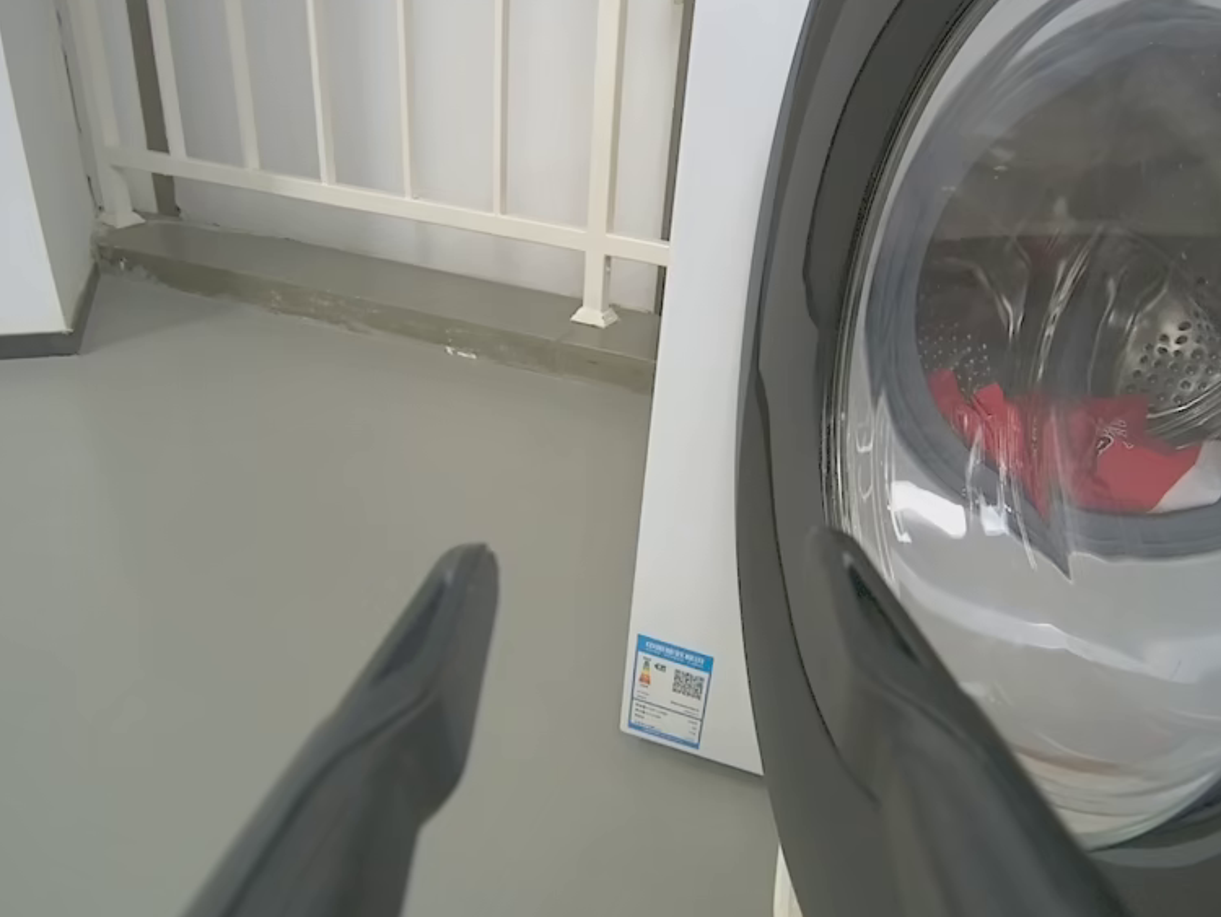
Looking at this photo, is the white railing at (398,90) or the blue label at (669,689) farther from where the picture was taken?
the white railing
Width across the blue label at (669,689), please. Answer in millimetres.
around 62 mm
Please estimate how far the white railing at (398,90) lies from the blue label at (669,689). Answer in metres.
around 0.982 m
